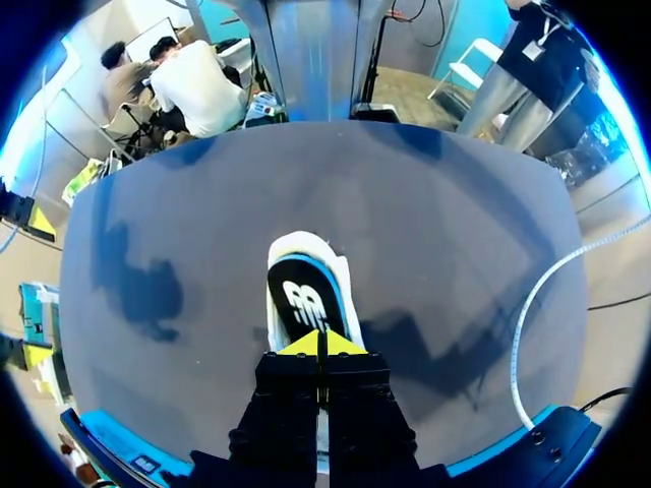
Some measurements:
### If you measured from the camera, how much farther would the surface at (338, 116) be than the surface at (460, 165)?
34.2 centimeters

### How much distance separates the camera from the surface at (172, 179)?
31.9 centimeters

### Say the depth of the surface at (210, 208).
30.0 centimeters

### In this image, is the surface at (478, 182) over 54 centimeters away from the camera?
no

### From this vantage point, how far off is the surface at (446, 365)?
23.4 centimeters

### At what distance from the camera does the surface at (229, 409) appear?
22.3 centimeters

